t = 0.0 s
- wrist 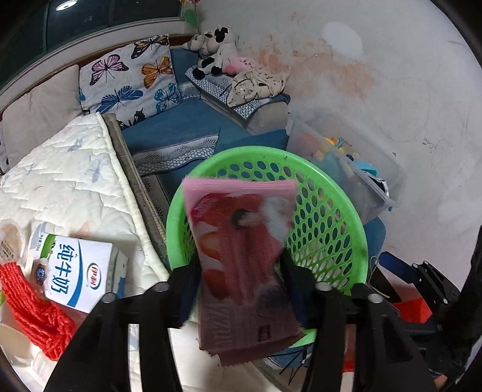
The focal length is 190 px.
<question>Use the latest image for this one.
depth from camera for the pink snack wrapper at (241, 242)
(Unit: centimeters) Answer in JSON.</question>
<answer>{"answer_cm": 9.9}</answer>
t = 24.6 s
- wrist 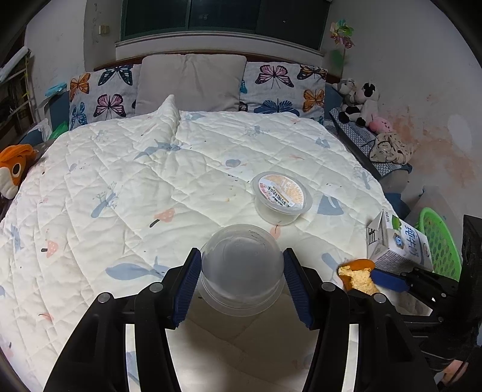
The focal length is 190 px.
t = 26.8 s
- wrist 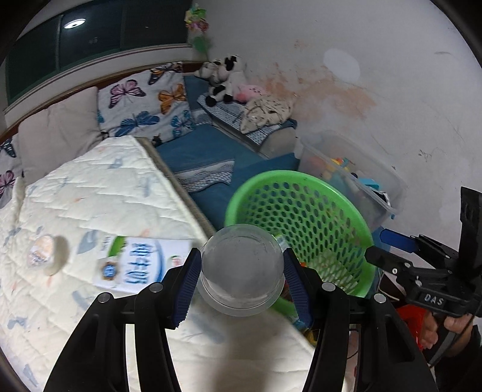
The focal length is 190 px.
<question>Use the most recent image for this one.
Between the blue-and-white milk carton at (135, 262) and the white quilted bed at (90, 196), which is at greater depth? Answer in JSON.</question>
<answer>{"answer": "white quilted bed"}</answer>
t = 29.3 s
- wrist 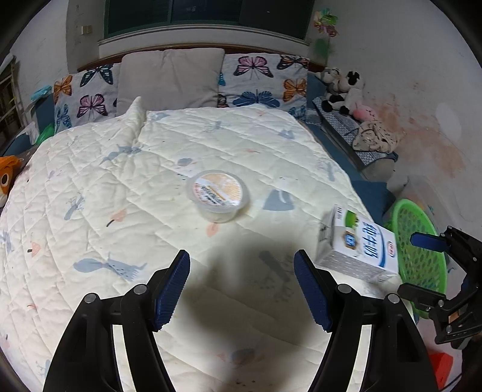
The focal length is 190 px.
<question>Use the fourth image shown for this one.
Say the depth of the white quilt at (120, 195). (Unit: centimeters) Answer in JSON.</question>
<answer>{"answer_cm": 21.7}</answer>
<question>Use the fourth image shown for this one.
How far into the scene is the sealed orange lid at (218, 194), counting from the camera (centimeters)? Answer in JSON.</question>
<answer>{"answer_cm": 20.5}</answer>
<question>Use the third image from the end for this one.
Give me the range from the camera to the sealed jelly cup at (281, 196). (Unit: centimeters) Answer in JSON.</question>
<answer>{"answer_cm": 19.7}</answer>
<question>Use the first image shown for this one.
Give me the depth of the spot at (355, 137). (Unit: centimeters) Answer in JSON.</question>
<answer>{"answer_cm": 63.4}</answer>
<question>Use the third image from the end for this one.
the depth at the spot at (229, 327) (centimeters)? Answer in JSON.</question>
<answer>{"answer_cm": 13.1}</answer>
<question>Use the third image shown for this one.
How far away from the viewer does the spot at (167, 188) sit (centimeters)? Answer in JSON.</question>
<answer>{"answer_cm": 29.4}</answer>
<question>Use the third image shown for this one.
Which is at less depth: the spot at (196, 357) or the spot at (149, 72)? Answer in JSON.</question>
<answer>{"answer": "spot at (196, 357)"}</answer>
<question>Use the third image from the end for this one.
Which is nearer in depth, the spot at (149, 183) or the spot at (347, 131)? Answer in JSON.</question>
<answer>{"answer": "spot at (149, 183)"}</answer>
